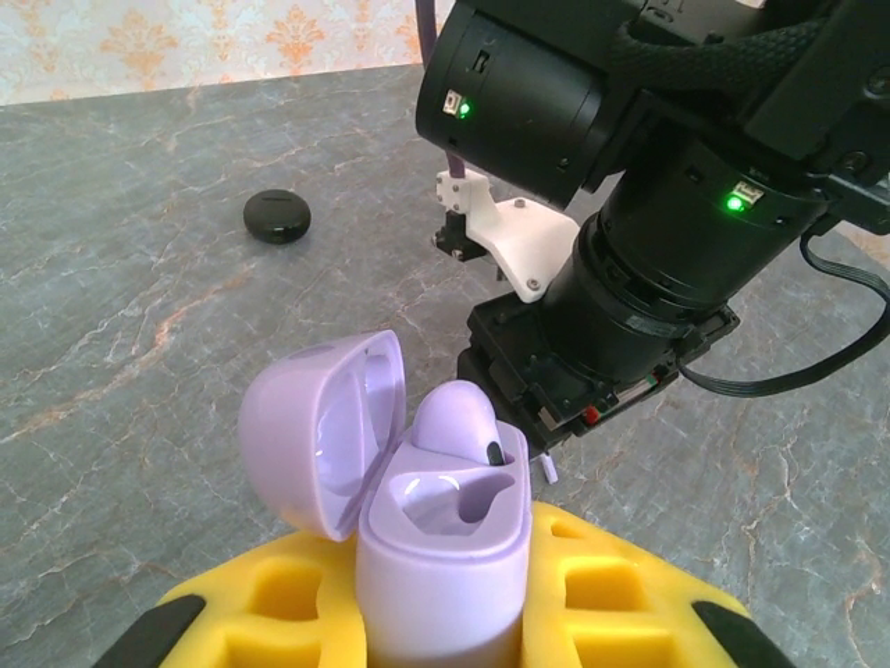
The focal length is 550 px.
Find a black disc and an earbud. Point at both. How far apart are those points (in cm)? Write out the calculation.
Black disc: pixel (276, 215), depth ≈ 40.4 cm
Earbud: pixel (455, 423), depth ≈ 7.9 cm
Gap in the image plane ≈ 15.9 cm
Depth gap = 40.4 − 7.9 = 32.5 cm
Straight-line distance = √(gap in the image plane² + depth gap²) = √(15.9² + 32.5²) = 36.2 cm
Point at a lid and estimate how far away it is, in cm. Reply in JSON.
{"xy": [323, 414], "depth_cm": 6.7}
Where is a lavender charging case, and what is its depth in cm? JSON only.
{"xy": [440, 518], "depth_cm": 7.1}
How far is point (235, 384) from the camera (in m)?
0.333
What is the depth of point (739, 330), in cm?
45.4
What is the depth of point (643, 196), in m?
0.175
